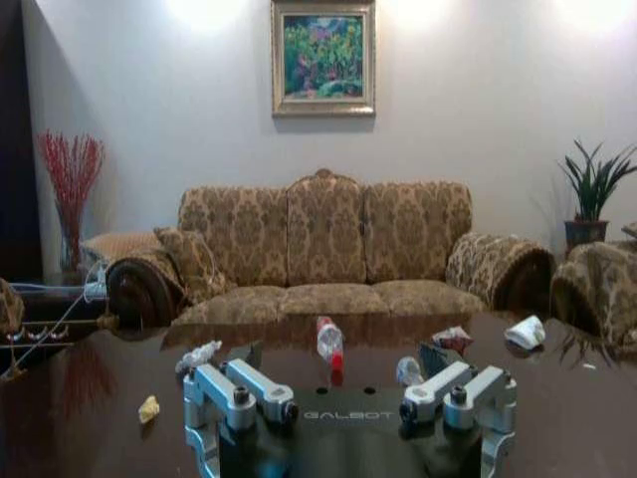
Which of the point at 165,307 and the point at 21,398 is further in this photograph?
the point at 165,307

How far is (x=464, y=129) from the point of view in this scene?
2.538 m

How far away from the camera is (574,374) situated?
772mm

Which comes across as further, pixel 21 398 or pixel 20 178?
pixel 20 178

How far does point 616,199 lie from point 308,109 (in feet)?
8.471

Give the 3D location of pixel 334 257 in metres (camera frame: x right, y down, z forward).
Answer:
(0.099, 0.071, 2.198)

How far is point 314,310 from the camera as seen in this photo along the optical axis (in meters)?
1.591

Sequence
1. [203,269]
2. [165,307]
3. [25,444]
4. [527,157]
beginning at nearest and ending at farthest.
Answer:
[25,444], [165,307], [203,269], [527,157]

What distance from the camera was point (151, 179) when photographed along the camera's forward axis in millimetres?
2473

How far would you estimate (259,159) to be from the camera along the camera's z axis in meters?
2.507

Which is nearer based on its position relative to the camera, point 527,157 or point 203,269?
point 203,269

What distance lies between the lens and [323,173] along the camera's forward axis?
242.3cm

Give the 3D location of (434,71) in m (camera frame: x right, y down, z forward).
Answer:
(0.896, -1.013, 2.510)

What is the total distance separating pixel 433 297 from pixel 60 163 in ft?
8.402

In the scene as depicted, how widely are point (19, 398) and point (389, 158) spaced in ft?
7.619

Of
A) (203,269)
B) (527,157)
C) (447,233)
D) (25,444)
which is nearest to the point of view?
(25,444)

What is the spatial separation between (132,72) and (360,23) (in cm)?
175.8

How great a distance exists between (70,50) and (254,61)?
1384 mm

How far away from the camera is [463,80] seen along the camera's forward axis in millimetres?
2517

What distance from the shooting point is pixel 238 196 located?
7.291ft

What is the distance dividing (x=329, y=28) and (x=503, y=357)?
86.14 inches

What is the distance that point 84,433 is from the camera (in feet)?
2.029

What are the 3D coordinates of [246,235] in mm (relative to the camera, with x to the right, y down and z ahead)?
(-503, -41, 2188)
